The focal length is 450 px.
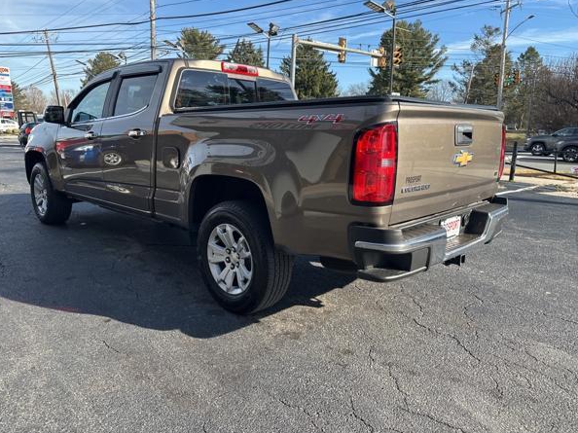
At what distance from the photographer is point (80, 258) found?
4.95 meters

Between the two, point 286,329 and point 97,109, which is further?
point 97,109

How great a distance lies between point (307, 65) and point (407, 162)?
50.6 metres

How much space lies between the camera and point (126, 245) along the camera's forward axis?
550cm

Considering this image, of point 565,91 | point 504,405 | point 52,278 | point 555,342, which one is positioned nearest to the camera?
point 504,405

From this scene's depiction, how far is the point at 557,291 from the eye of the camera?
4.14m

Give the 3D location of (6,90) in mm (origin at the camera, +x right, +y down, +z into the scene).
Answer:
(-29169, -12956, 46741)

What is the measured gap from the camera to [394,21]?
2322cm

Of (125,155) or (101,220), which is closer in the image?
(125,155)

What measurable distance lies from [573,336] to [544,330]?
18 centimetres

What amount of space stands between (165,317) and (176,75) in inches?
87.9

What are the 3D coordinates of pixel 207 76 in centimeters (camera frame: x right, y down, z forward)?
(-82, -141, 456)

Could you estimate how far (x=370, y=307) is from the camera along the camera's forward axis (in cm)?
374

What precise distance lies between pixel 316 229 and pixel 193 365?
1.16m

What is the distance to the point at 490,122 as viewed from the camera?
3666 millimetres

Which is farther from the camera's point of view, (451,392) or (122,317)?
(122,317)

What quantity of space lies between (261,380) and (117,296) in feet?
5.94

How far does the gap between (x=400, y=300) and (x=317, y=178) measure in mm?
1639

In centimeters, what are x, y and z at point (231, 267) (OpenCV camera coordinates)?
(-45, 39, 354)

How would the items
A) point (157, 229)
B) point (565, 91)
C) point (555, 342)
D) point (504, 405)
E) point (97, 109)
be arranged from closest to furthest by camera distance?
1. point (504, 405)
2. point (555, 342)
3. point (97, 109)
4. point (157, 229)
5. point (565, 91)

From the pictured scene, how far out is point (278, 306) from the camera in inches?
148

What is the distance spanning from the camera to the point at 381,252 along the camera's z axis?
2654mm

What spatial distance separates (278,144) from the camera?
9.80ft
